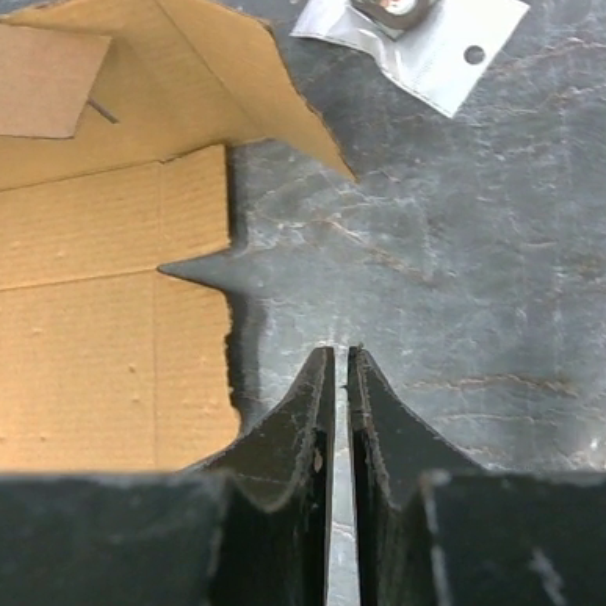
> Cropping away the half of the image with the part of the cardboard at pixel (11,310), which half would be kept, left or right? Return JSON.
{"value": "right"}
> If the camera were rotated 180 degrees about its viewing axis, would the white packet at pixel (473,18) appear to the right of the gripper? Return JSON.
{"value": "no"}
